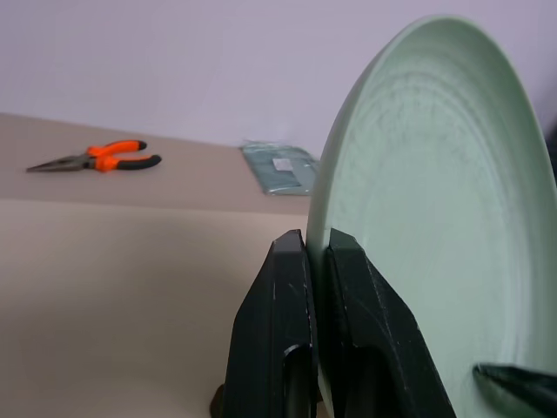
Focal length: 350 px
- From the camera, how far is the surface at column 460, row 19?
- 144 millimeters
- Say the depth of the surface at column 519, row 209.
- 200 millimeters
- How far is the surface at column 365, row 342 from where the picture was taken?
- 61 millimeters
- The surface at column 500, row 377 is less than 93 millimeters from camera, true?
- no
- Estimate the distance from the camera to the surface at column 462, row 233.
- 171 millimeters
- Less than 83 millimeters between the lens and the surface at column 502, row 178?
- no
- depth of the surface at column 251, row 172
- 585 millimeters
